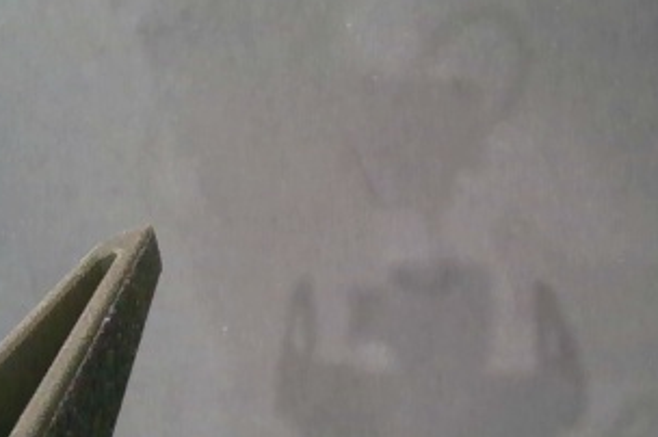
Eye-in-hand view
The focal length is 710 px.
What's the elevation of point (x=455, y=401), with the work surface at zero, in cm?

Around 0.0 cm

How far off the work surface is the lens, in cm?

Around 30.7 cm

